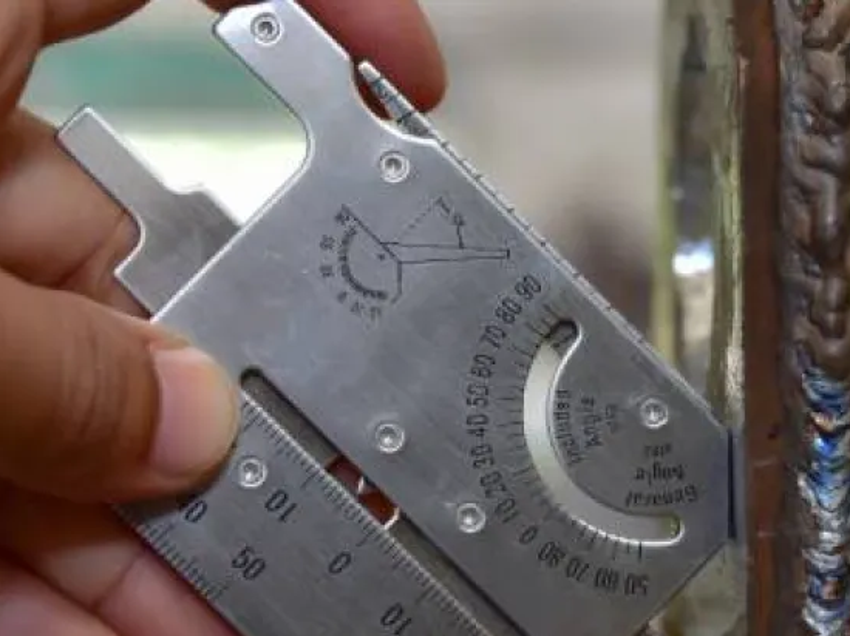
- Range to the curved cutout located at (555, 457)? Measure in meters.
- Estimated at 0.291 m.
